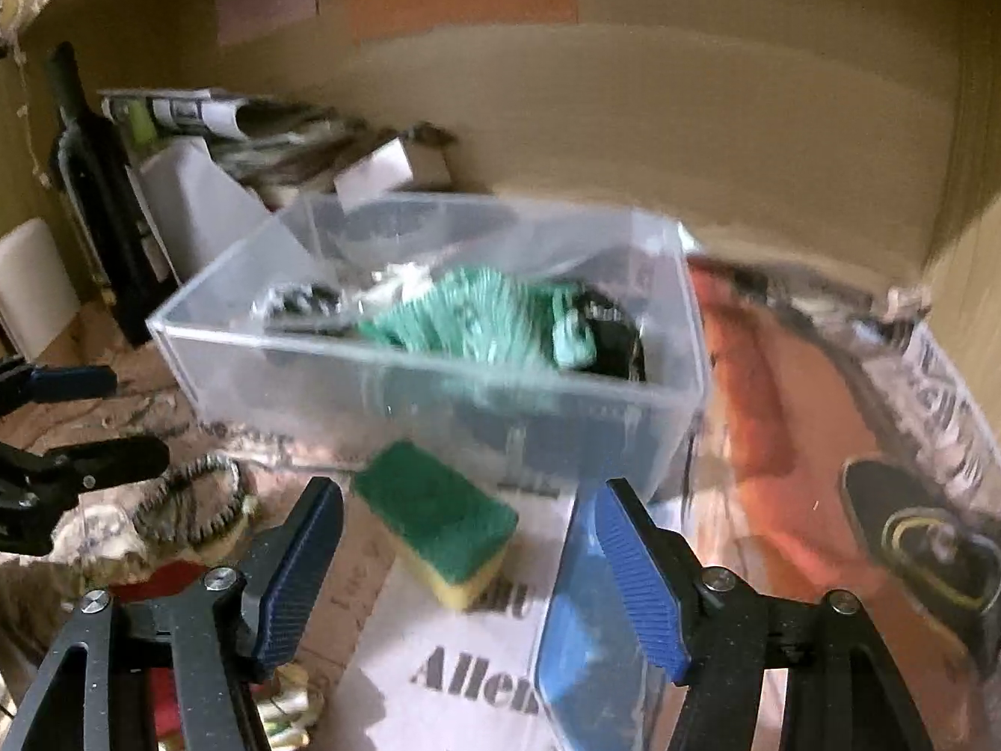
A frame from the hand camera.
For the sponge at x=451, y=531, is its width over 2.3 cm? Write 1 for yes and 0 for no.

1

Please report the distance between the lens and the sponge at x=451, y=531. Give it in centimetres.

about 15.3 cm

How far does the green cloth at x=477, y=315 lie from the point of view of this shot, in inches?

about 7.4 in

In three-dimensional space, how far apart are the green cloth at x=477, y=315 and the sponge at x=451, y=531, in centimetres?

about 8.7 cm

